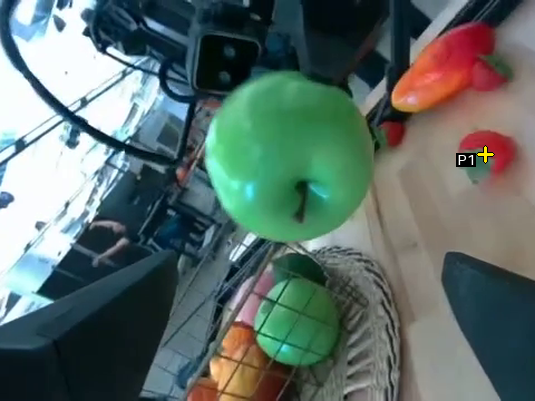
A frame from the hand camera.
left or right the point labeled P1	Right.
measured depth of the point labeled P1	0.293 meters.
